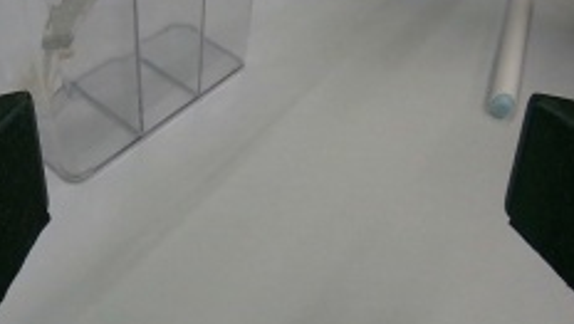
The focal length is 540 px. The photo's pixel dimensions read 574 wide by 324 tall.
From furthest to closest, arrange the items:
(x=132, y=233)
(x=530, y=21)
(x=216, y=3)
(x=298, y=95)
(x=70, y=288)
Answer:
(x=530, y=21) > (x=298, y=95) > (x=216, y=3) > (x=132, y=233) > (x=70, y=288)

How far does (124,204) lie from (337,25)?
190 mm

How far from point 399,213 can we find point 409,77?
0.104 meters

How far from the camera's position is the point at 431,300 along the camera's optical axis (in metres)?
0.229

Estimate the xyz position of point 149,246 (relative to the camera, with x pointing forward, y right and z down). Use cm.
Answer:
(22.4, -5.8, 3.6)

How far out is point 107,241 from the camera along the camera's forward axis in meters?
0.223

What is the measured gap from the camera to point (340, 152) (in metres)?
0.277

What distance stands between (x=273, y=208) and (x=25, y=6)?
0.438 feet

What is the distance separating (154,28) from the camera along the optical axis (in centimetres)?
22.3

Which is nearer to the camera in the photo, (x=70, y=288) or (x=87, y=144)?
(x=70, y=288)

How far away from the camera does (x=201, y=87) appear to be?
0.927 feet

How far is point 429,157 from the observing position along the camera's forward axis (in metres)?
0.284

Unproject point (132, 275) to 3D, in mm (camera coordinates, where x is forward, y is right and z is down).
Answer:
(214, -63, 46)

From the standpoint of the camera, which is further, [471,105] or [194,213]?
[471,105]

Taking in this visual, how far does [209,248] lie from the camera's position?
22.8 centimetres

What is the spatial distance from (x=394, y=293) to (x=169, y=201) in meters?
0.105

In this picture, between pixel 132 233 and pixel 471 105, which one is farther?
pixel 471 105

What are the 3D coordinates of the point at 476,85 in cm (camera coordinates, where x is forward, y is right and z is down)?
(33.0, 11.2, -4.6)

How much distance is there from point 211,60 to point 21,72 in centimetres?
9.8

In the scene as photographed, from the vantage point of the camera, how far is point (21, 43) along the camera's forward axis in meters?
0.189

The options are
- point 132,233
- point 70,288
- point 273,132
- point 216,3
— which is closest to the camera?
point 70,288

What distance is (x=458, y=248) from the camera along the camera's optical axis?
0.815 feet

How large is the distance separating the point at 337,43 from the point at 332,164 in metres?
0.102
